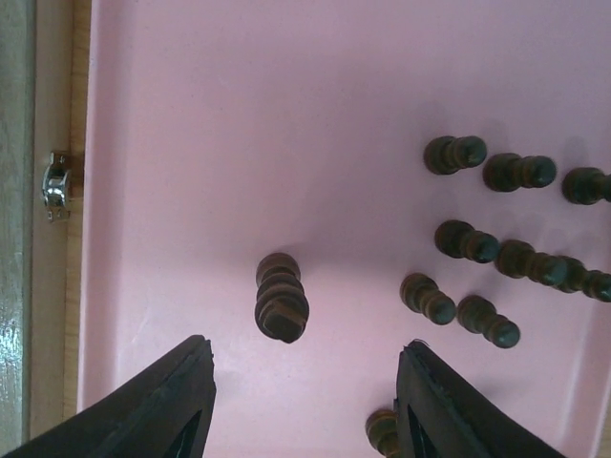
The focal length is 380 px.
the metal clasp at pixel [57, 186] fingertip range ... 10.7 cm
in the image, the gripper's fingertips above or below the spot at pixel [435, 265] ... below
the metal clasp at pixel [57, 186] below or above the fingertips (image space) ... above
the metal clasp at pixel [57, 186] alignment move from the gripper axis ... 8.9 cm left and 2.9 cm up
